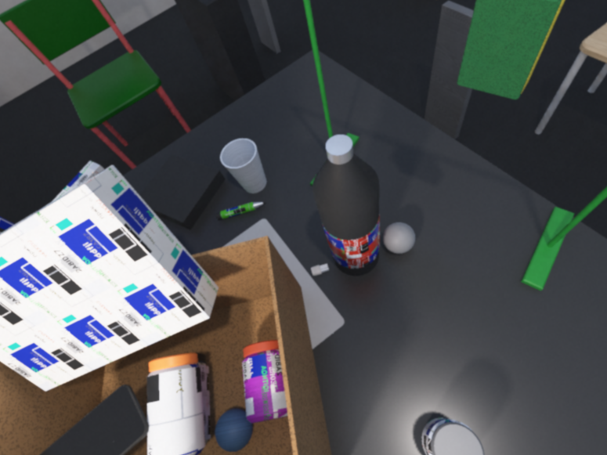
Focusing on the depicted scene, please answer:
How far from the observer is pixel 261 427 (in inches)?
20.83

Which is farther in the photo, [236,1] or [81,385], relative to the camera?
[236,1]

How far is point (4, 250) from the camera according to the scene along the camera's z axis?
358 millimetres

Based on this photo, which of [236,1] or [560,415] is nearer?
[560,415]

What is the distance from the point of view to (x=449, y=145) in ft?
2.339

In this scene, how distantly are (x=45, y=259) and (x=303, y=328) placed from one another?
0.355m

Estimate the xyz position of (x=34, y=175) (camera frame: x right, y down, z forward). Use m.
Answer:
(-1.817, -0.351, 2.240)

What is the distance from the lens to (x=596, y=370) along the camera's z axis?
0.483m

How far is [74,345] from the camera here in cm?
43.2

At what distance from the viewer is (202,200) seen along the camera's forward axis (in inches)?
29.35

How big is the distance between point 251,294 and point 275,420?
20.5 cm

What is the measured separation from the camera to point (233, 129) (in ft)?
2.852

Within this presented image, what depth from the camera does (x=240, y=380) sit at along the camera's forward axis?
22.39 inches

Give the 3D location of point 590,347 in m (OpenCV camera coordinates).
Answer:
(0.428, 0.178, 0.497)

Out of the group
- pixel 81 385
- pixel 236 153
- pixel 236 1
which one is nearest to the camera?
pixel 81 385

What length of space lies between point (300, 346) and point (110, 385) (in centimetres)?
39.5

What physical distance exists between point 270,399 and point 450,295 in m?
0.339

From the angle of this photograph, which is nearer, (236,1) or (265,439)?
(265,439)

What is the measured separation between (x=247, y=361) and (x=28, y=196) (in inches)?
94.30

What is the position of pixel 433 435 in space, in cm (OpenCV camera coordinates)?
(16.0, 25.5, 40.8)

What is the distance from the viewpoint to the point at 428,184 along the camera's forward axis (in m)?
0.678

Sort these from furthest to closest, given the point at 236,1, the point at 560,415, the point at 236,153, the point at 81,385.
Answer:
the point at 236,1 > the point at 236,153 > the point at 81,385 > the point at 560,415

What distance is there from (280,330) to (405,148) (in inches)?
20.61
